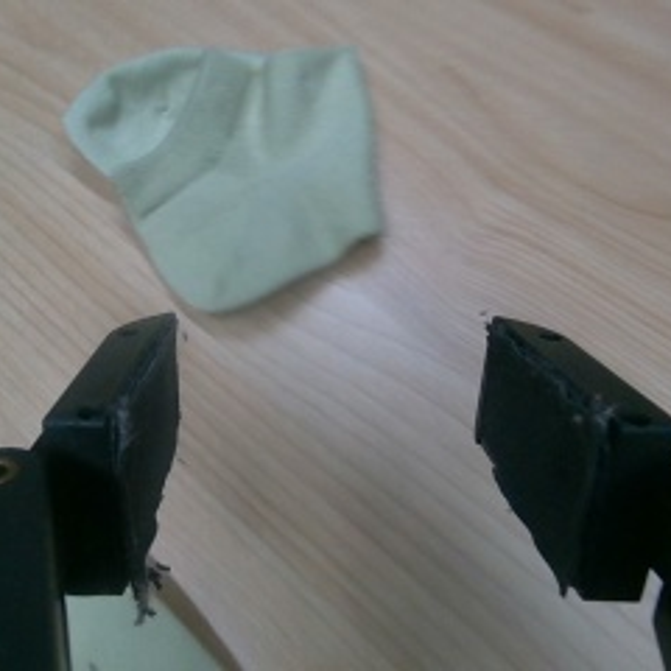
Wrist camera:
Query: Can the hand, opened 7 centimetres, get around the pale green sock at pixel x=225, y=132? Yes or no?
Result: no
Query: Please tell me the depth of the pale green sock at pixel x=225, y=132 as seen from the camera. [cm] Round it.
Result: about 21 centimetres
